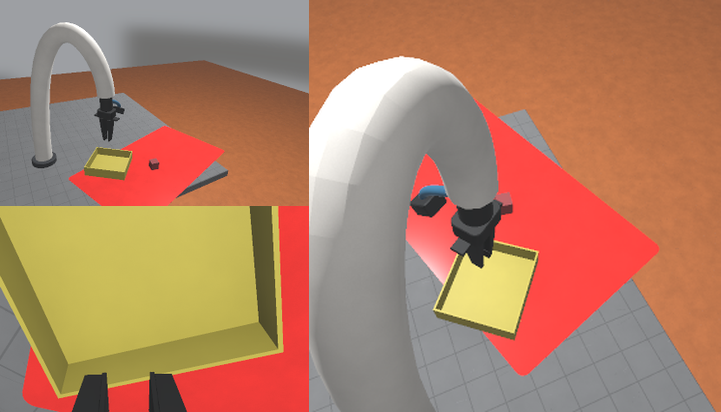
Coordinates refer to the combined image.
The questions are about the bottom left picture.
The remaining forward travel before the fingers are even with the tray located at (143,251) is 0.116m.
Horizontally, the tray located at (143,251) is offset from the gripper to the right.
